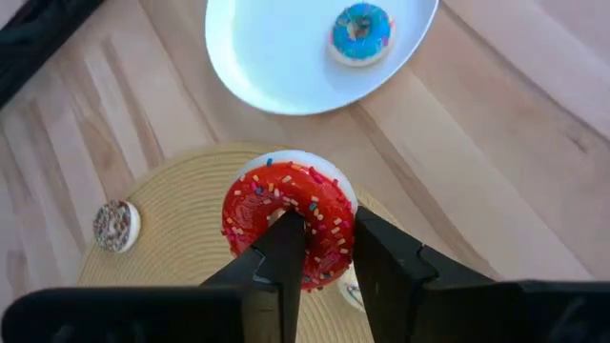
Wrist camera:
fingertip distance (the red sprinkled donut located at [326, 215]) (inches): 0.7
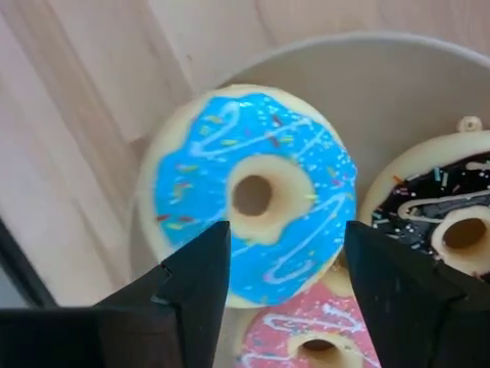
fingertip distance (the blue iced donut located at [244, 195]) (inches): 1.2
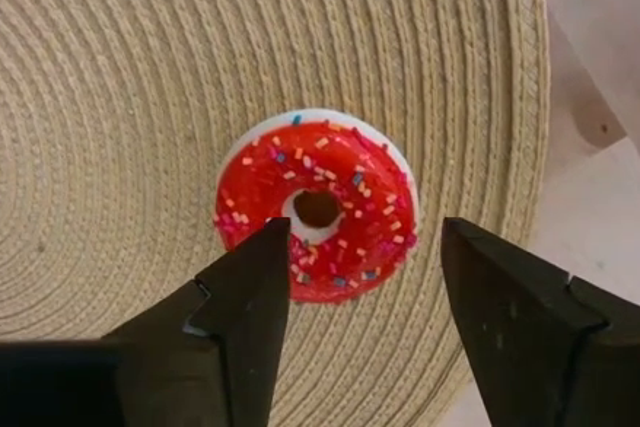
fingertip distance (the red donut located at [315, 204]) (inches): 0.7
